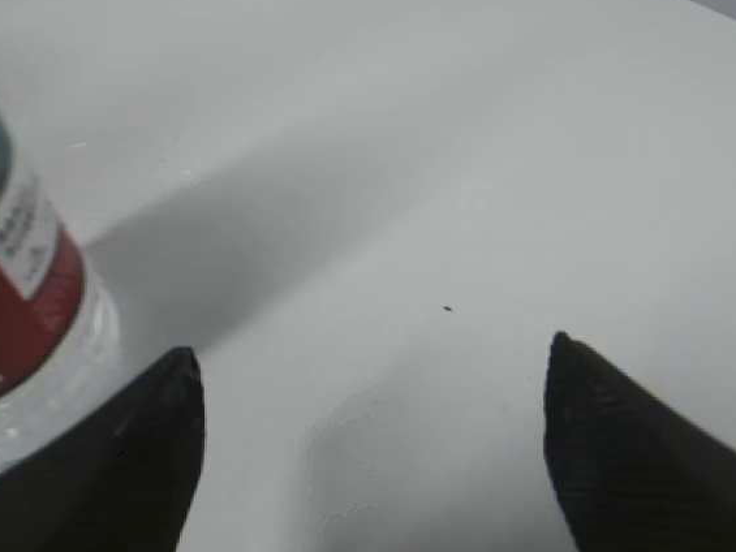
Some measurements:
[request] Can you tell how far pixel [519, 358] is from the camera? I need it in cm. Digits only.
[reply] 18.9
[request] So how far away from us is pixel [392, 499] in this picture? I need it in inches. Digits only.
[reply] 6.6
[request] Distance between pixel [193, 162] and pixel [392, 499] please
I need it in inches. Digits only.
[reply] 5.7
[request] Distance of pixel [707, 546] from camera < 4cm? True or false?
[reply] False
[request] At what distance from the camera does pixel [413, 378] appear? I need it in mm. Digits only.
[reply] 187
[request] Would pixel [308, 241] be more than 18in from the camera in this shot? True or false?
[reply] False
